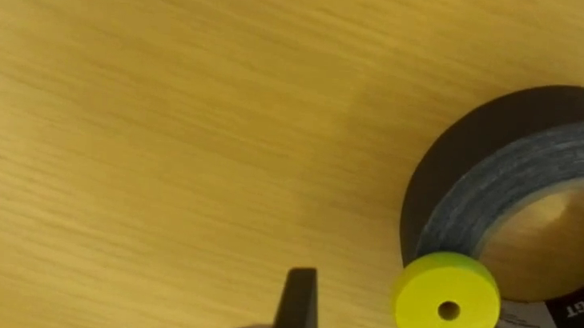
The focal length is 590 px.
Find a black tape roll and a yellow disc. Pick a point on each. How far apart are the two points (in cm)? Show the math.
Black tape roll: pixel (557, 138), depth ≈ 18.3 cm
Yellow disc: pixel (446, 302), depth ≈ 20.2 cm
Gap in the image plane ≈ 6.3 cm
Depth gap = 20.2 − 18.3 = 1.9 cm
Straight-line distance = √(gap in the image plane² + depth gap²) = √(6.3² + 1.9²) = 6.6 cm
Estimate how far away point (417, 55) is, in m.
0.22
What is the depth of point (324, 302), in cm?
26.4
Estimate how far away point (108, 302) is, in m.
0.26
